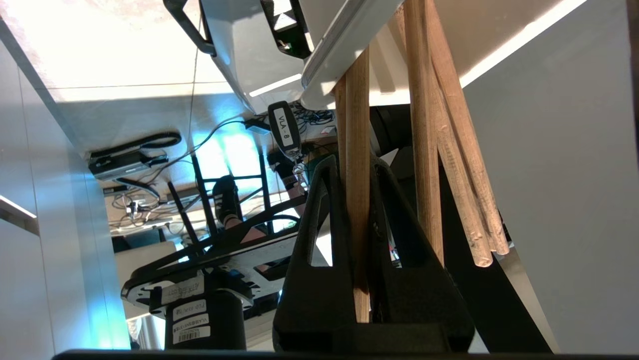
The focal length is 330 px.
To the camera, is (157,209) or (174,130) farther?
(157,209)

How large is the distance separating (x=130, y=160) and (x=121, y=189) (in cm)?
42.0

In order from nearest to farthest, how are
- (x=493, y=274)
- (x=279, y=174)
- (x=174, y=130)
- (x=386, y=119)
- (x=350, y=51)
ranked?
(x=350, y=51) → (x=493, y=274) → (x=386, y=119) → (x=174, y=130) → (x=279, y=174)

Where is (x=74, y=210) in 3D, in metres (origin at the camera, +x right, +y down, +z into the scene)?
(-0.639, 0.071, 0.844)

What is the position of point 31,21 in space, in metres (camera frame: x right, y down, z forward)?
(-0.591, -0.333, 0.667)

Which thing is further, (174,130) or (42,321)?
(174,130)

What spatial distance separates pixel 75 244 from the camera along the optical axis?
30.91 inches

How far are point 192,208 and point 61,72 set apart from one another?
1.244 m

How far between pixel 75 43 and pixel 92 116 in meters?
0.339

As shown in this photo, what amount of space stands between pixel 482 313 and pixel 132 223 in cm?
238.2

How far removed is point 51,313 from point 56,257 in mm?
136

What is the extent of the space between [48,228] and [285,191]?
4.597 feet

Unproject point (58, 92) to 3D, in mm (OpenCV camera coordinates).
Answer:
(-711, -247, 882)

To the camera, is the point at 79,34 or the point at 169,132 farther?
the point at 169,132

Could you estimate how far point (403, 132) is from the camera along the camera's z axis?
38.0cm

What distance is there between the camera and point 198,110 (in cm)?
118.5

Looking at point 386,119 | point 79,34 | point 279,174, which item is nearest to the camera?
point 386,119

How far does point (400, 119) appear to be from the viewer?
0.394 m

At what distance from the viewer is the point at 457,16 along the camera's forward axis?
115 mm

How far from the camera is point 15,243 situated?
0.472m

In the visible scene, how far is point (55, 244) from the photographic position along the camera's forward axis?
64.4 cm

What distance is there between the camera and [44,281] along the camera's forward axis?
548mm

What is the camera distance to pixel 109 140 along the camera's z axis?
3.913ft
